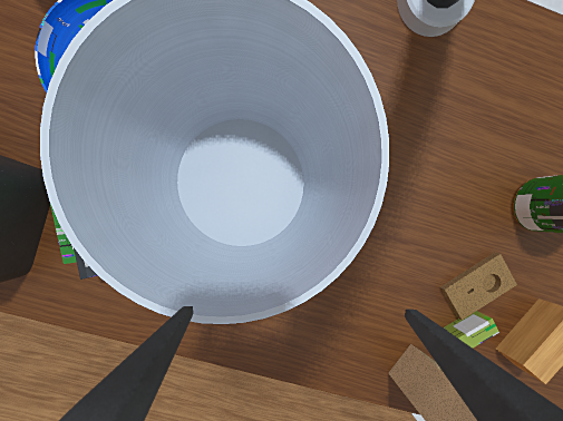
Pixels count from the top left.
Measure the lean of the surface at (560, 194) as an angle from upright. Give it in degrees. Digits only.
0
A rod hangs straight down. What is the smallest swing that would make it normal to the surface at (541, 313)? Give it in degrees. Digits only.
90
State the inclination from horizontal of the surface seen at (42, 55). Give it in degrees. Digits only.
75
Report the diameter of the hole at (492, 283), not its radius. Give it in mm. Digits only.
26
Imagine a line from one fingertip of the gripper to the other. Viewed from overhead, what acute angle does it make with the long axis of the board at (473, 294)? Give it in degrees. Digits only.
33
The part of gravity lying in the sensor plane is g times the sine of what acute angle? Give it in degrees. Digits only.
5
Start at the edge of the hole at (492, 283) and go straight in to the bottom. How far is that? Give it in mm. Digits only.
8
